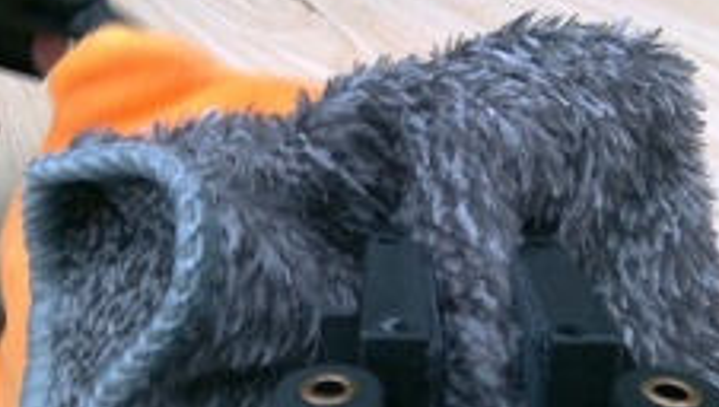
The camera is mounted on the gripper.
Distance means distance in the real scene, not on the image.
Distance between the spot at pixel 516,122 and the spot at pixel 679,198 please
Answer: 0.028 m
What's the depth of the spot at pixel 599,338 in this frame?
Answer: 0.070 m
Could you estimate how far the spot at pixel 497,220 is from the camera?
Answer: 0.088 m
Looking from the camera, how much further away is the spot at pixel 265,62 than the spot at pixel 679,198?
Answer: 0.278 m
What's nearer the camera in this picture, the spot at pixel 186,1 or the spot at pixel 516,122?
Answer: the spot at pixel 516,122
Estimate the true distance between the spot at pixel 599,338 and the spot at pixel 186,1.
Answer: 0.431 m
